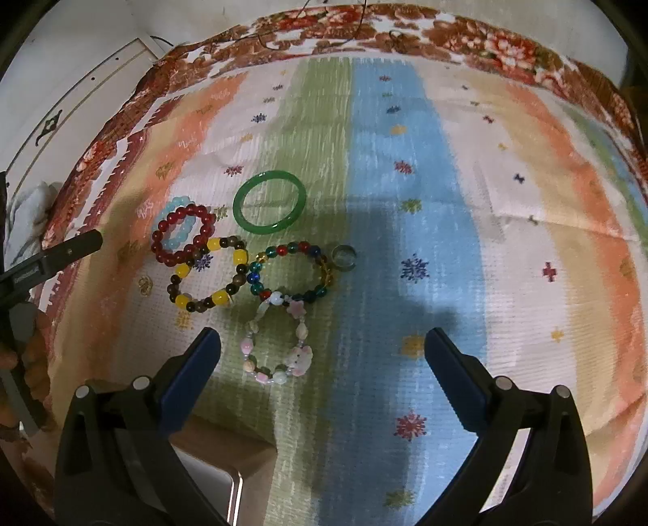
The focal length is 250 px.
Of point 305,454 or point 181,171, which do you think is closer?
point 305,454

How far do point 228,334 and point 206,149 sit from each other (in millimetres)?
260

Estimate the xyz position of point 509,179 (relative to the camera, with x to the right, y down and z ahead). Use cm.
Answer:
(20.7, -9.2, 20.9)

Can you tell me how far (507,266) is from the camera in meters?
0.17

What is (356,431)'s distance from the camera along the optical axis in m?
0.14

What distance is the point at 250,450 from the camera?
12.3cm

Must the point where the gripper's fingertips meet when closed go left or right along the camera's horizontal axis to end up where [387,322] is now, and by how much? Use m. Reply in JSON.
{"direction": "right", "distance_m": 0.045}

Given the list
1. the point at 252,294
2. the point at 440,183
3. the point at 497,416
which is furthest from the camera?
the point at 440,183

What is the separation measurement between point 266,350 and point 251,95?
41.0 cm

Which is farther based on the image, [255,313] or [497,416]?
[255,313]

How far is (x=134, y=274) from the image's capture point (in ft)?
0.73

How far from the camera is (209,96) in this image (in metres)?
0.39

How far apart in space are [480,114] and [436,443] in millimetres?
402

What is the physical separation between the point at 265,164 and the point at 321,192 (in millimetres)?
83

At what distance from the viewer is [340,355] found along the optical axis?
6.57 inches

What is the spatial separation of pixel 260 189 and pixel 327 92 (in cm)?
21.6

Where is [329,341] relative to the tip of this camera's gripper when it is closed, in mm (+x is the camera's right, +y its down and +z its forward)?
(3, 21, 43)

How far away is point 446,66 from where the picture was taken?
0.35 m

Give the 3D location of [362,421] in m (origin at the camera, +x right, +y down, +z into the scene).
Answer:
(0.026, 0.109, 0.143)

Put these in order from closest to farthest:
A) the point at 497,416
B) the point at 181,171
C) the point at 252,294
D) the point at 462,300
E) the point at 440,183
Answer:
the point at 497,416 < the point at 462,300 < the point at 252,294 < the point at 440,183 < the point at 181,171

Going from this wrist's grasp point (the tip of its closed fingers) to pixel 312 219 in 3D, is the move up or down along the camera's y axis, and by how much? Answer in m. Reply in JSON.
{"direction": "up", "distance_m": 0.075}

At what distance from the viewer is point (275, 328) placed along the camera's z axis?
18.2 centimetres

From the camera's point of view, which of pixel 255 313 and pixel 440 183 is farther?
pixel 440 183

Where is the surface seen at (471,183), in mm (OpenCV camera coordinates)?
(151, -80, 213)

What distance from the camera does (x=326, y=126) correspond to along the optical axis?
0.914ft

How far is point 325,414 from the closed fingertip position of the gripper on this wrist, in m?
0.07

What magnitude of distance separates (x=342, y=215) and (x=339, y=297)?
0.07 metres
